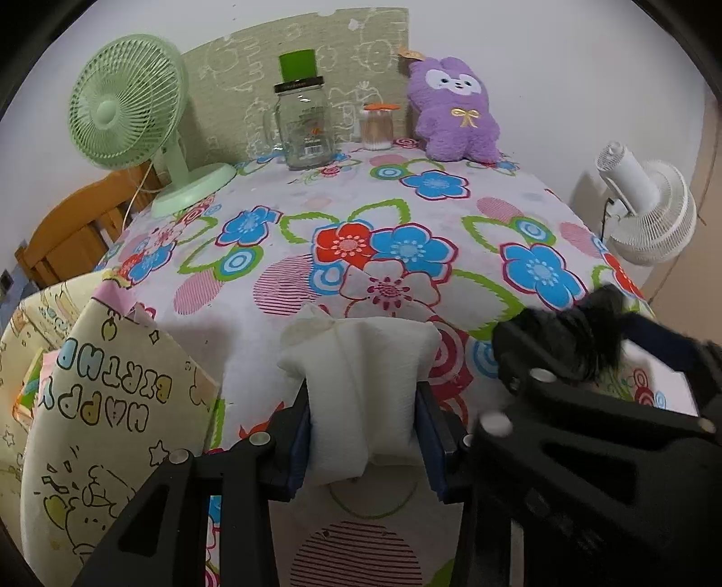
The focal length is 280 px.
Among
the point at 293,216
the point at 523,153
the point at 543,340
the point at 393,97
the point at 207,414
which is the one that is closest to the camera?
the point at 543,340

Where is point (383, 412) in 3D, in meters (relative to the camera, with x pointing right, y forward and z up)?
(0.008, 0.103, -0.037)

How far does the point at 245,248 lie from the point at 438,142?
302 mm

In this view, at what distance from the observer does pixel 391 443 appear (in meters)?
0.10

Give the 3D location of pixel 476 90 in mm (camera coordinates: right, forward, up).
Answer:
(176, 299, 349)

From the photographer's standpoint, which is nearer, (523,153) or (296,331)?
(296,331)

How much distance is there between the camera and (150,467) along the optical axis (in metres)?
0.08

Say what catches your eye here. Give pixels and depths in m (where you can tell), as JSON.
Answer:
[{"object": "folded white cloth", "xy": [361, 375], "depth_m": 0.106}, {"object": "white fan", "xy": [645, 212]}, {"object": "flowered cloth", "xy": [406, 217], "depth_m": 0.248}, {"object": "glass jar", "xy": [307, 131]}, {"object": "purple plush bunny", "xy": [456, 113], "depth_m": 0.308}, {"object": "green fan", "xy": [131, 109]}]

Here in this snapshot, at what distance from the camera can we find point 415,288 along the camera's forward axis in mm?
187

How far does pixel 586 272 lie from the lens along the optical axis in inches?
7.34

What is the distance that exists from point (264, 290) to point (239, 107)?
442mm

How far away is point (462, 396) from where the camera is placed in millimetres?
135

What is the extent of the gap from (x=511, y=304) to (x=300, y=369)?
143 millimetres

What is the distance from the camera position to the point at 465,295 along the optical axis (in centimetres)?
18.0

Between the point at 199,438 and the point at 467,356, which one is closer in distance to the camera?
the point at 199,438

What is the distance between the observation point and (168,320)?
0.19 metres

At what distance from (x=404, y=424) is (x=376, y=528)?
54 mm

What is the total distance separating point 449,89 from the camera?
0.976ft
